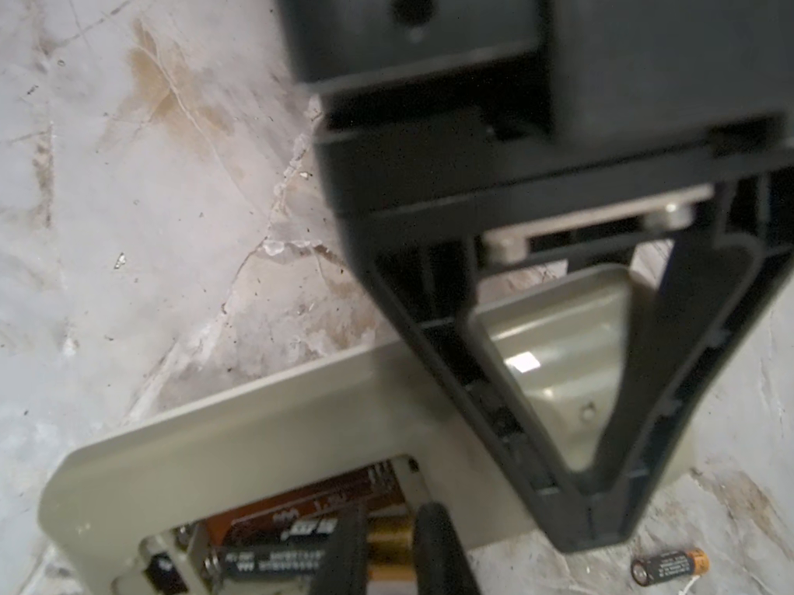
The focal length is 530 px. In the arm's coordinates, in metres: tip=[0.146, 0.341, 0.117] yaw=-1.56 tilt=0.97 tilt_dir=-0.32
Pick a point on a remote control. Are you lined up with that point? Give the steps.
Remote control: pixel (240, 426)
Going straight down, the gripper lands at: (369, 531)
Offset right in the picture ≈ -0.027 m
Offset up in the picture ≈ 0.017 m
Picture right, in the arm's axes = (cos(yaw), sin(yaw)) = (cos(-1.56), sin(-1.56)) = (0.011, -1.000)
Picture up, in the arm's axes = (-sin(yaw), cos(yaw)) = (1.000, 0.011)
Move = offset right * picture right + offset up * picture up = -0.027 * (0.011, -1.000) + 0.017 * (1.000, 0.011) = (0.017, 0.027) m
Goal = tip + move = (0.146, 0.341) + (0.017, 0.027) = (0.163, 0.368) m
Distance to move = sqrt(0.017^2 + 0.027^2) = 0.032 m
Lined up (within 0.02 m)? 0.032 >= 0.02, so no
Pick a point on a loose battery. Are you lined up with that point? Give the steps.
Loose battery: pixel (668, 568)
Going straight down, the gripper lands at: (369, 531)
Offset right in the picture ≈ 0.189 m
Offset up in the picture ≈ -0.024 m
Picture right, in the arm's axes = (cos(yaw), sin(yaw)) = (cos(-1.56), sin(-1.56)) = (0.011, -1.000)
Picture up, in the arm's axes = (-sin(yaw), cos(yaw)) = (1.000, 0.011)
Move = offset right * picture right + offset up * picture up = 0.189 * (0.011, -1.000) + (-0.024) * (1.000, 0.011) = (-0.022, -0.189) m
Goal = tip + move = (0.146, 0.341) + (-0.022, -0.189) = (0.124, 0.152) m
Distance to move = sqrt((-0.022)^2 + (-0.189)^2) = 0.190 m
Lined up (within 0.02 m)? 0.190 >= 0.02, so no
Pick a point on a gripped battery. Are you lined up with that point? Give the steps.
Gripped battery: pixel (274, 560)
Going straight down, the gripper lands at: (369, 531)
Offset right in the picture ≈ -0.015 m
Offset up in the picture ≈ -0.005 m
Picture right, in the arm's axes = (cos(yaw), sin(yaw)) = (cos(-1.56), sin(-1.56)) = (0.011, -1.000)
Picture up, in the arm's axes = (-sin(yaw), cos(yaw)) = (1.000, 0.011)
Move = offset right * picture right + offset up * picture up = -0.015 * (0.011, -1.000) + (-0.005) * (1.000, 0.011) = (-0.005, 0.015) m
Goal = tip + move = (0.146, 0.341) + (-0.005, 0.015) = (0.141, 0.356) m
Distance to move = sqrt((-0.005)^2 + 0.015^2) = 0.016 m
Lined up (within 0.02 m)? 0.016 < 0.02, so yes
